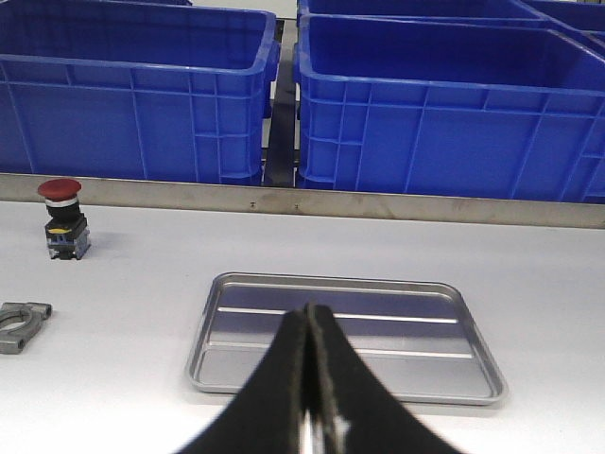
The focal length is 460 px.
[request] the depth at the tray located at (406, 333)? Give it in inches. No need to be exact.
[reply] 15 inches
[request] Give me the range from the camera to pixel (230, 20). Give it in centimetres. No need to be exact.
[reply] 69 centimetres
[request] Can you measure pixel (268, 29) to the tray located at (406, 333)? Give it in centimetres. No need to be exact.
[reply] 43 centimetres
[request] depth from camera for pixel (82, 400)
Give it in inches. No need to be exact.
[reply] 12 inches
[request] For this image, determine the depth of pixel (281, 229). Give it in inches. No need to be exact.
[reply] 21 inches
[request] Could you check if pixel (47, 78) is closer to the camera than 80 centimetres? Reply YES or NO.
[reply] YES
